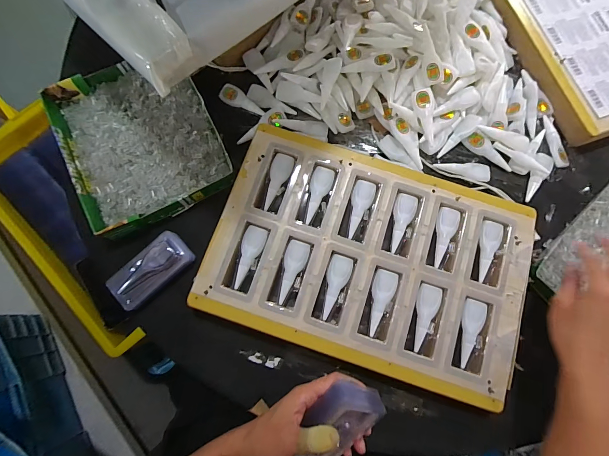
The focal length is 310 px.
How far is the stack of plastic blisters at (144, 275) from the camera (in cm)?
43.0
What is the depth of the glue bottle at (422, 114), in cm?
46.9
